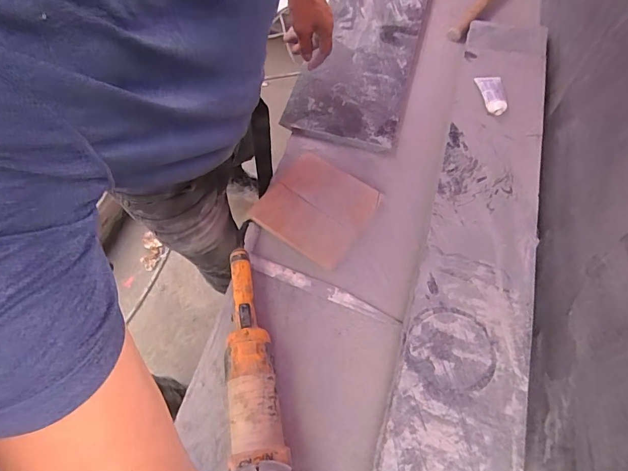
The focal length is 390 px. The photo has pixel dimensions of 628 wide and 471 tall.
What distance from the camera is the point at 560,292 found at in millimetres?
509

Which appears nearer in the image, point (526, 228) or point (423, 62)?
point (526, 228)

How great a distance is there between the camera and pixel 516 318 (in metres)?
0.508

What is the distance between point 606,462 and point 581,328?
13.7 centimetres

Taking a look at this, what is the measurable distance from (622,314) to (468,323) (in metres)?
0.164

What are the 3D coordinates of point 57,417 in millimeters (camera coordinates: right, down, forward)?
(-105, 75, 159)

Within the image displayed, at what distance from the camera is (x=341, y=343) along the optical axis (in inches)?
23.00

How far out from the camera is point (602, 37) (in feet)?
1.887

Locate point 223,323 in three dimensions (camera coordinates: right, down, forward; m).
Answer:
(-0.136, 0.133, 0.586)

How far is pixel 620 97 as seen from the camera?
1.602 feet

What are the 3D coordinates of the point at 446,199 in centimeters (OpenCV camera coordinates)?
(20.4, -5.5, 60.4)

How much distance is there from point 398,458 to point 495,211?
1.190ft

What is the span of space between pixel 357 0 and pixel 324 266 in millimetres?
705

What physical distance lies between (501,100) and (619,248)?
0.360 m

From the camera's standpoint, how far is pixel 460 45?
0.881 metres

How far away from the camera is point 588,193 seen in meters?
0.510

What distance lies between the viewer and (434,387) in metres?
0.473

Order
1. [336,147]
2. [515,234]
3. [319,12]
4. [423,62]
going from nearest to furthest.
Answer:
[515,234] → [319,12] → [336,147] → [423,62]

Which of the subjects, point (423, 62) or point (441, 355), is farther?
point (423, 62)

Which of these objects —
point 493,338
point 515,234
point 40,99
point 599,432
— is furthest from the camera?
point 515,234

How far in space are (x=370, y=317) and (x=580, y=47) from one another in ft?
1.815

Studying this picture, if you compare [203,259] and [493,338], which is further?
[203,259]

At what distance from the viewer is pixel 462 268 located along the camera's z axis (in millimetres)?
546
